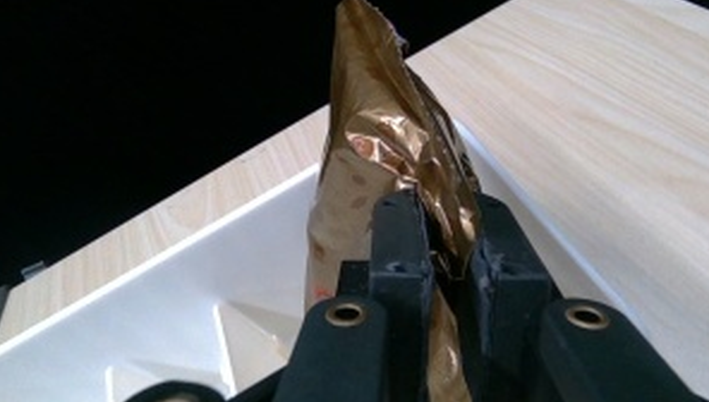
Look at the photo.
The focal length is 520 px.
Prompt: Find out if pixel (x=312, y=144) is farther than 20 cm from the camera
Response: yes

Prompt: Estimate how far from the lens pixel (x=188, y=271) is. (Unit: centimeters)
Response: 21.4 cm

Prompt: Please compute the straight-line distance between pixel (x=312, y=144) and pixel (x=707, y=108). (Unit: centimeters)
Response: 24.4 cm

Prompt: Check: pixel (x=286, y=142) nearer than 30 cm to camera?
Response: no

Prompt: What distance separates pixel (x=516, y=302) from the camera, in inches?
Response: 3.0 in

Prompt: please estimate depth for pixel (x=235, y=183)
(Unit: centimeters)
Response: 37.6 cm

